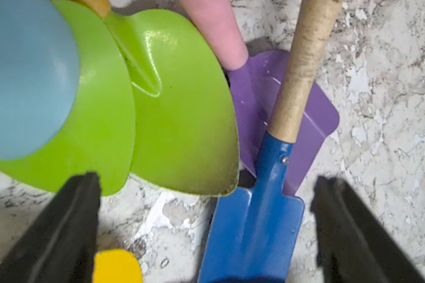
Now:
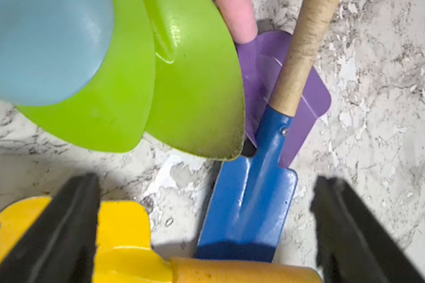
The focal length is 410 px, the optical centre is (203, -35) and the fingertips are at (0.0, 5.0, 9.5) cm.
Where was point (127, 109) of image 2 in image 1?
[107, 152]
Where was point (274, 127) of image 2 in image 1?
[274, 155]
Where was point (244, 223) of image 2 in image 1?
[247, 257]
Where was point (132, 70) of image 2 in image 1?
[108, 111]
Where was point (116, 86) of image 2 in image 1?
[92, 130]
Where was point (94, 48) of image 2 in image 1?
[63, 94]
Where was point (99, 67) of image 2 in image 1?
[70, 112]
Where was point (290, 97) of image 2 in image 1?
[289, 122]
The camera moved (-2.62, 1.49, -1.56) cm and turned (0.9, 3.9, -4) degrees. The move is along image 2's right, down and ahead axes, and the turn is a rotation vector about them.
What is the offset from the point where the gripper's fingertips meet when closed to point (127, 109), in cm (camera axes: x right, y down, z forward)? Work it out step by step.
Same point in image 1: (107, 152)
Lens distortion: small
Corrected for the turn = (107, 152) rotated by (-0.9, -3.9, 4) degrees = (63, 155)
Shift in x = 63 - 127 = -64 px
Pixels from centre = 63 - 203 = -140 px
Depth = (focal length × move right - pixels from centre × move ahead) / shift = (410 × (-2.62) - (-140) × (-1.56)) / (-64) = (-1074.2 - 218.4) / (-64) = -1292.6 / (-64) = 20.2 cm
Right of the camera ≈ -3.8 cm
Down from the camera ≈ 6.7 cm
Offset = (right, down, depth) - fingertips = (-3.8, 6.7, 20.2) - (0.0, 5.0, 9.5) = (-3.8, 1.7, 10.7) cm
Would closing now pinch that exact spot? no
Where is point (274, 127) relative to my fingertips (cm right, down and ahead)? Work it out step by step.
Same point in image 1: (274, 155)
Lens distortion: small
Corrected for the turn = (274, 155) rotated by (-0.9, -3.9, 4) degrees = (232, 165)
Shift in x = 232 - 274 = -42 px
Pixels from centre = 232 - 203 = 29 px
Depth = (focal length × move right - pixels from centre × move ahead) / shift = (410 × (-2.62) - 29 × (-1.56)) / (-42) = (-1074.2 - (-45.24)) / (-42) = -1028.96 / (-42) = 24.5 cm
Right of the camera ≈ 4.2 cm
Down from the camera ≈ 9.1 cm
Offset = (right, down, depth) - fingertips = (4.2, 9.1, 24.5) - (0.0, 5.0, 9.5) = (4.2, 4.1, 15.0) cm
Would closing now pinch that exact spot? no
